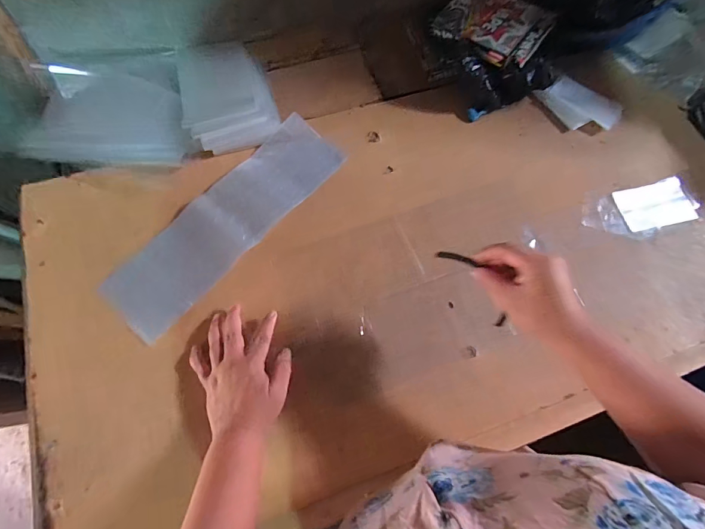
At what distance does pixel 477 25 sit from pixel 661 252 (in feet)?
1.437

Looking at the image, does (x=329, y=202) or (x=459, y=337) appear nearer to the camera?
(x=459, y=337)

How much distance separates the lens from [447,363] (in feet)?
1.591

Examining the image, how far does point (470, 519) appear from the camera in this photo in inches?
9.79

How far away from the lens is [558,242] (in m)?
0.540

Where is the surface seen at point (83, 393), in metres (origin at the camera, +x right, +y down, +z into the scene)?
(-0.309, 0.147, 0.450)

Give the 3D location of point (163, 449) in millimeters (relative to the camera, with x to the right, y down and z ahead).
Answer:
(-211, 206, 436)

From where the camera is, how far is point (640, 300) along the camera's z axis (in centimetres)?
51.3

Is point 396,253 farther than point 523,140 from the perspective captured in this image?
No

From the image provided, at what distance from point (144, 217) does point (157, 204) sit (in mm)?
25

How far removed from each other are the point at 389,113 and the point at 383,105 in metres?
0.019

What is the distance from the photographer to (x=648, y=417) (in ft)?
1.025

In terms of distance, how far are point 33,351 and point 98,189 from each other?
0.741 ft

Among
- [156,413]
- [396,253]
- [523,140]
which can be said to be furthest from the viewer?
[523,140]

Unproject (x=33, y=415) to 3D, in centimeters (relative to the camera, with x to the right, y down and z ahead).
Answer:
(-36.9, 17.4, 45.4)

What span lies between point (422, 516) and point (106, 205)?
0.543 meters

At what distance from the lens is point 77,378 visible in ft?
1.499

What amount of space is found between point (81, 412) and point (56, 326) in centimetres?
11.4

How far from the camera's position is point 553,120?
0.621 m

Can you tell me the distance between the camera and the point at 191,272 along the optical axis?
0.511 metres

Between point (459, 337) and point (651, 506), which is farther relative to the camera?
point (459, 337)

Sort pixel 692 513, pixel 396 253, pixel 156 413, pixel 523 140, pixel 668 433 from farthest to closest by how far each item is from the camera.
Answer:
pixel 523 140 → pixel 396 253 → pixel 156 413 → pixel 668 433 → pixel 692 513

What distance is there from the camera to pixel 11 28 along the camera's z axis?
524mm
